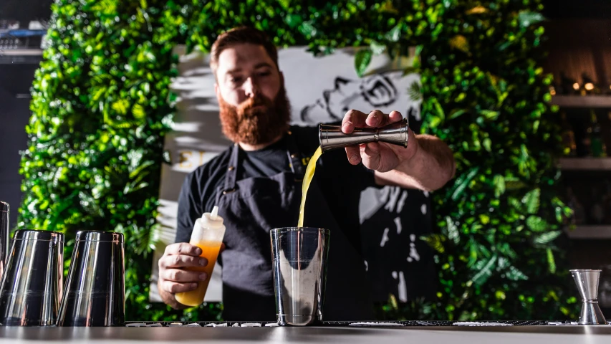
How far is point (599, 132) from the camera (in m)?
2.369
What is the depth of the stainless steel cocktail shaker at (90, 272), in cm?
77.9
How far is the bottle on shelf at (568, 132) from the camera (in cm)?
233.4
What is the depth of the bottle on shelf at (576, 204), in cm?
224.4
